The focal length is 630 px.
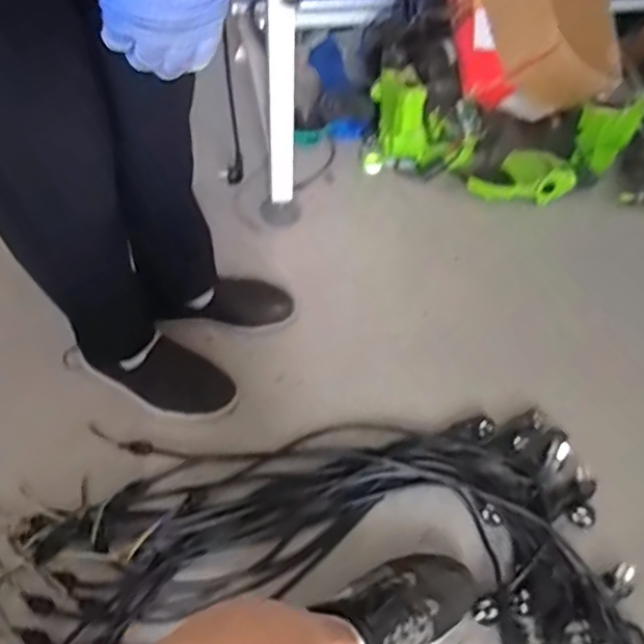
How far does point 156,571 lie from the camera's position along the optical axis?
0.776 m

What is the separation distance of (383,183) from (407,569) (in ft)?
2.581

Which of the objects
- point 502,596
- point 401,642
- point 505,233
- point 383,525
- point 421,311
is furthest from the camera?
point 505,233

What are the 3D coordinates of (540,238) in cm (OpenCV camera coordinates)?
(42.6, -16.3, 122.8)

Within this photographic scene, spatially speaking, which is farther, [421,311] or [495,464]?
[421,311]

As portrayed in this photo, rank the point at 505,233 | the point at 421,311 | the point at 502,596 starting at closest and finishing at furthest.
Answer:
the point at 502,596
the point at 421,311
the point at 505,233

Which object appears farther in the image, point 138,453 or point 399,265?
point 399,265

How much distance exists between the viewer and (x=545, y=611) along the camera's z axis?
0.775 metres

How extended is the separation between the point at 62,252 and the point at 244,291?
29.3 cm

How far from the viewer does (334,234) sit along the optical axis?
3.964 feet

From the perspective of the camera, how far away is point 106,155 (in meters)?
0.784

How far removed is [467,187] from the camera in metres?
1.263

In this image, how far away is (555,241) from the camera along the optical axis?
1231 millimetres

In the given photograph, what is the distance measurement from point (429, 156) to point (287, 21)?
0.466 m

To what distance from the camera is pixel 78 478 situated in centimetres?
86.9

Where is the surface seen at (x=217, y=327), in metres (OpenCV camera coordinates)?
(-0.170, 0.009, 1.028)

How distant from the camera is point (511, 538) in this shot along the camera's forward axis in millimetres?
829

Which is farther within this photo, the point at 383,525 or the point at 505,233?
the point at 505,233

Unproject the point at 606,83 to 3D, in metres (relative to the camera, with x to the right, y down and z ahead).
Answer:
(0.518, -0.434, 1.147)

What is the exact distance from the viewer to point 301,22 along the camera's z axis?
1478 millimetres

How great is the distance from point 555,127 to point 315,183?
491 millimetres

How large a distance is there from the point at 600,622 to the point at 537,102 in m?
0.870

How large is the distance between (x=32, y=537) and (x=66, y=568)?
0.058 m
